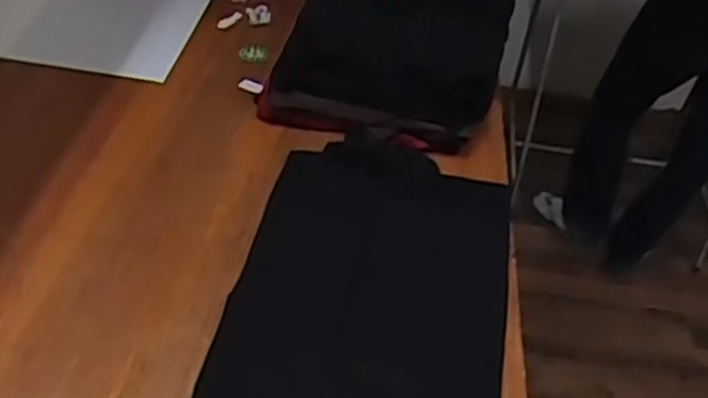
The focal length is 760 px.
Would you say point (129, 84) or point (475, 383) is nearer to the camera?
point (475, 383)

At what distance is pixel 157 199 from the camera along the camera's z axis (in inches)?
44.98

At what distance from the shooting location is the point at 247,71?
4.642ft

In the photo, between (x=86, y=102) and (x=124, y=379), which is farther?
(x=86, y=102)

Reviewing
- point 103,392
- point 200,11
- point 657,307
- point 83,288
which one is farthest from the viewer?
point 657,307

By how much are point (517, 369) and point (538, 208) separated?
1551 millimetres

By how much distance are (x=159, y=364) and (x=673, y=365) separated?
163.6 cm

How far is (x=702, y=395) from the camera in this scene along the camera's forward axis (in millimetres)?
1942

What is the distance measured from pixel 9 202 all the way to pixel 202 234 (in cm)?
26.6

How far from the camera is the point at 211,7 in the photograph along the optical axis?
1648 mm

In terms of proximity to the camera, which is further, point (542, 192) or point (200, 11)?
point (542, 192)

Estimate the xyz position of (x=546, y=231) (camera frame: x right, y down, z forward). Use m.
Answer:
(0.608, 0.107, 2.412)

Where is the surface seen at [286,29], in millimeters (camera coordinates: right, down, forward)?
(-127, -316, 1478)

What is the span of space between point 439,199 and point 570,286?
1.213 m

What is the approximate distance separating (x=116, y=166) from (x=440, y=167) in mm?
500

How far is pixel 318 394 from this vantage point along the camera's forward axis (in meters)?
1.055

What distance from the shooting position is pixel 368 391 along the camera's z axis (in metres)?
1.098

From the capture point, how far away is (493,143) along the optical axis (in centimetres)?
131.8

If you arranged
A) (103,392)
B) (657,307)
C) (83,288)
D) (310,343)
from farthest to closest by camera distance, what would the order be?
(657,307), (310,343), (83,288), (103,392)

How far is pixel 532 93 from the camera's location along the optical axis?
2.799m

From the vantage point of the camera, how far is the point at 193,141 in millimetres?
1254

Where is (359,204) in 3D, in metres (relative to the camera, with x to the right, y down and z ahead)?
(0.008, 0.011, 1.190)

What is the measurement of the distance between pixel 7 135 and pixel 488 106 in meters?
0.772
